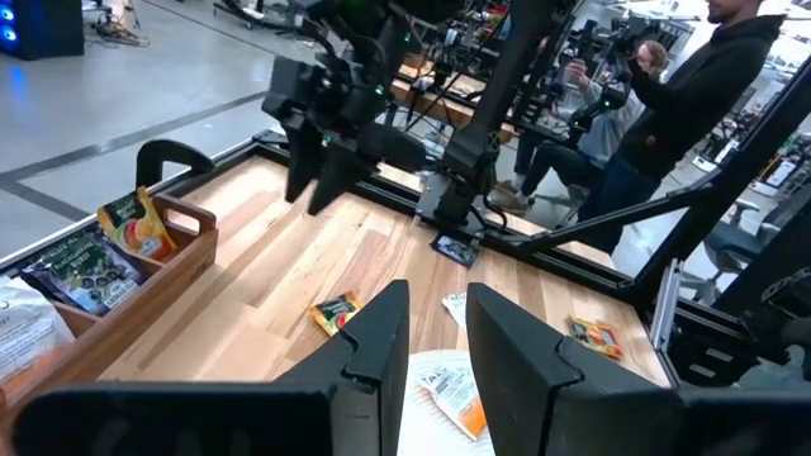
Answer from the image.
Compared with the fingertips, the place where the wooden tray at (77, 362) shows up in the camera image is lower.
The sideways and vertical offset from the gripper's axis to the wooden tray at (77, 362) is 24.8 cm to the left and 13.3 cm down.
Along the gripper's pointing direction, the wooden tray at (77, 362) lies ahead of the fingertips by 14.4 cm.
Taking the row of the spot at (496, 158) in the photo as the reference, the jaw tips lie below it.
